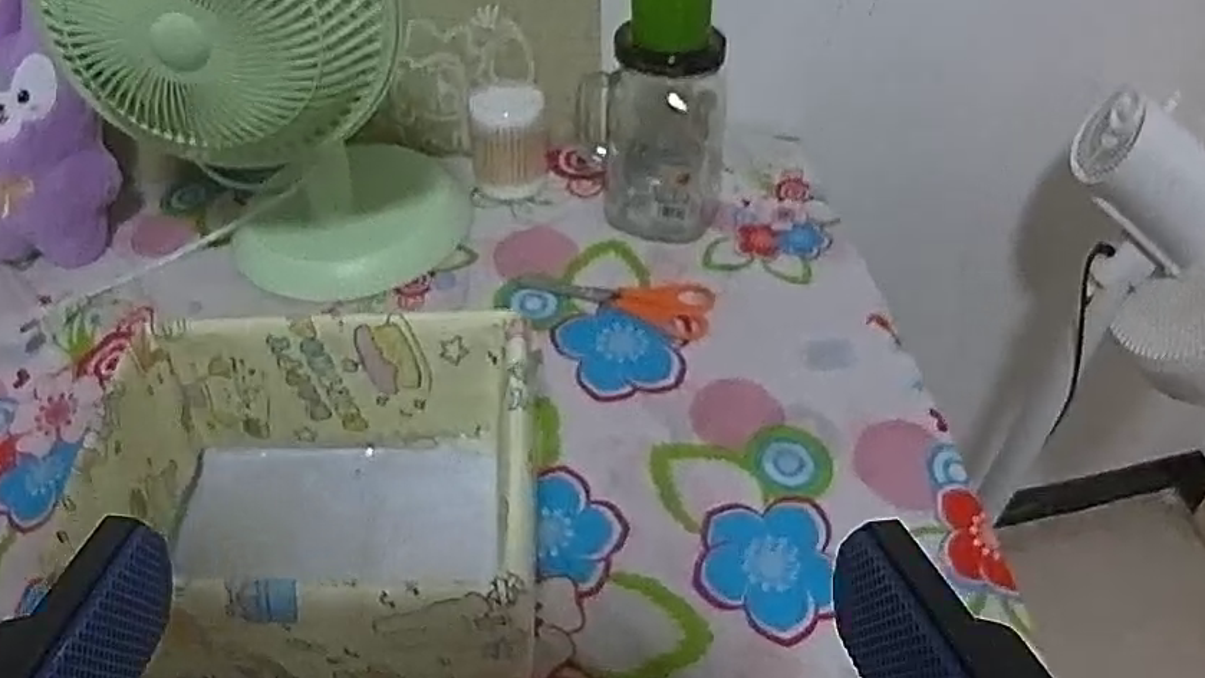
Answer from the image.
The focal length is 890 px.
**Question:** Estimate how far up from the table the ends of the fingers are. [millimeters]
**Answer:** about 262 mm

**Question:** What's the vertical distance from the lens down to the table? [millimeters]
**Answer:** about 373 mm

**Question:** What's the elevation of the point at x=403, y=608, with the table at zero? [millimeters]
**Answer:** about 92 mm

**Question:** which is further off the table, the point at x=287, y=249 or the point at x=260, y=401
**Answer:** the point at x=260, y=401

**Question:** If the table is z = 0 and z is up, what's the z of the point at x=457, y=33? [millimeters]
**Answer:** about 101 mm

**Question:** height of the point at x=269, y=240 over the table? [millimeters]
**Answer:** about 17 mm

